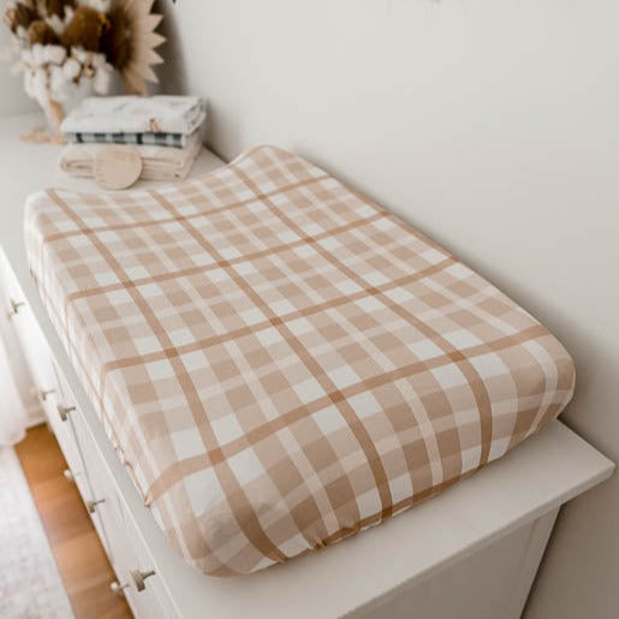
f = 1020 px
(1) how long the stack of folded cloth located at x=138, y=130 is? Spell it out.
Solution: twenty-seven centimetres
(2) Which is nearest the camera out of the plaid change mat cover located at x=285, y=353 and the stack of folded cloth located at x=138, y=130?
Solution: the plaid change mat cover
